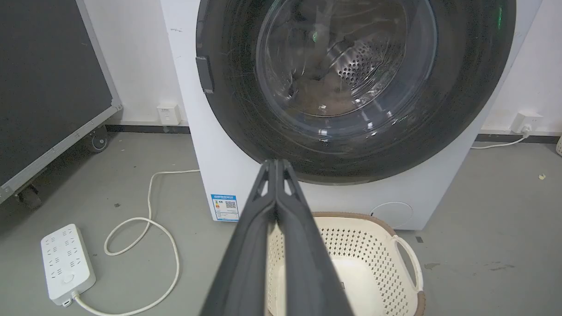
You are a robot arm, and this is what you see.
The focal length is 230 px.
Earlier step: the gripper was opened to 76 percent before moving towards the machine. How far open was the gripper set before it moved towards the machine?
76 percent
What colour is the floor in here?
Grey
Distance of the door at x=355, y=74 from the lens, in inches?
18 in
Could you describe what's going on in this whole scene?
A large front-loading washing machine stands against a white wall, with a pale perforated basket on the floor in front of it. A white power strip with a looping cord lies to the left, near a dark board on wheels. The dark gripper reaches in from the bottom of the view.
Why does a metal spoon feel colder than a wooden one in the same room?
Metal conducts heat away from your hand faster than wood does.
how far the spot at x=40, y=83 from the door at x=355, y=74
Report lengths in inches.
39 in
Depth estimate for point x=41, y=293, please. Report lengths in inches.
21 in
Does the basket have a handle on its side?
Yes, there is a curved handle on the side of the basket.
